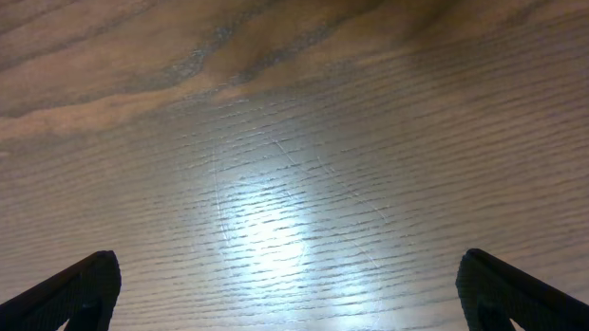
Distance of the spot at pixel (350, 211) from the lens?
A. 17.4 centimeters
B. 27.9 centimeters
A
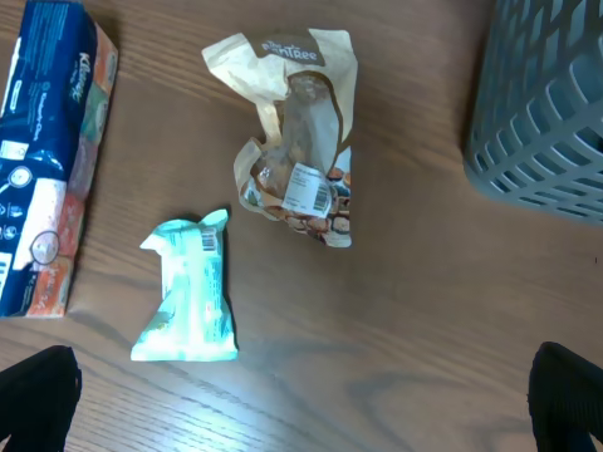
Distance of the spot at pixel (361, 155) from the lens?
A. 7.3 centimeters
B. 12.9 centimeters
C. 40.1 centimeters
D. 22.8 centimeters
C
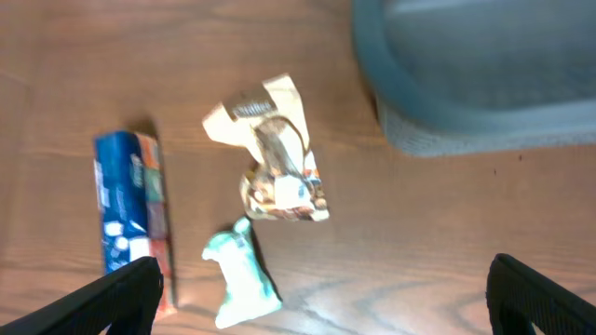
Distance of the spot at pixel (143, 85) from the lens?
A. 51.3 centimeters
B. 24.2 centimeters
A
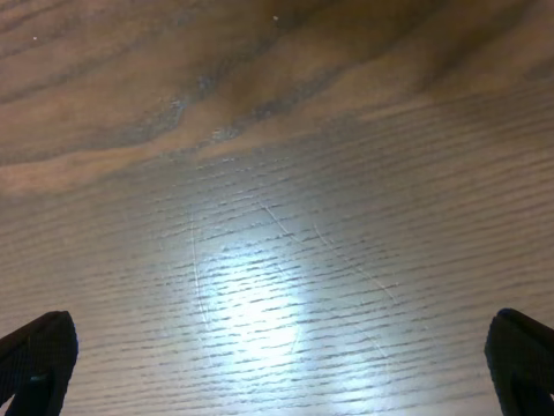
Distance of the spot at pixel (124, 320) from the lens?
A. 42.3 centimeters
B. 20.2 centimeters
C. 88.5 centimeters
B
